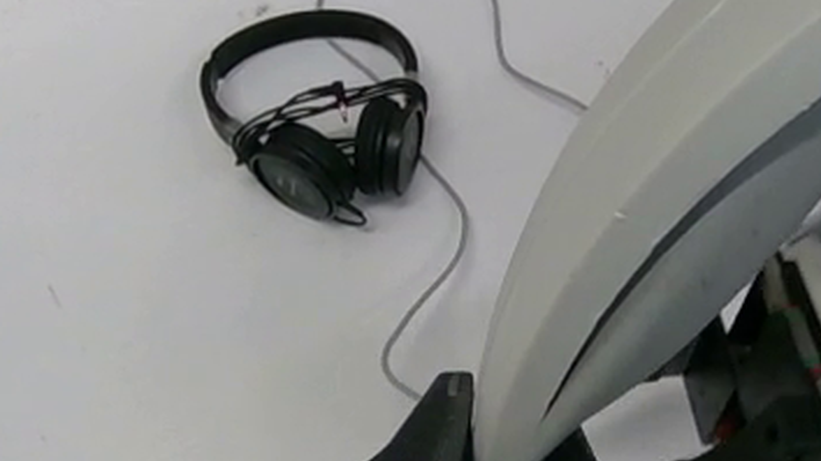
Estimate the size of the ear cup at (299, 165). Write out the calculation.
Real span: about 6.4 cm
Opposite edges: (271, 137), (341, 208)
Span in pixels = sqrt((341 - 271)^2 + (208 - 137)^2) = 100 px
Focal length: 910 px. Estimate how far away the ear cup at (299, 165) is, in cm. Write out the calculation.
Distance = focal length * real span / span in pixels = 910 * 6.4 / 100 = 58.2 cm
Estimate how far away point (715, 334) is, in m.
0.399
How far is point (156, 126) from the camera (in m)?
0.649
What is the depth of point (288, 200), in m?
0.631
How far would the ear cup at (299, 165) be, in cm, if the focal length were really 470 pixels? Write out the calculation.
Distance = focal length * real span / span in pixels = 470 * 6.4 / 100 = 30.1 cm
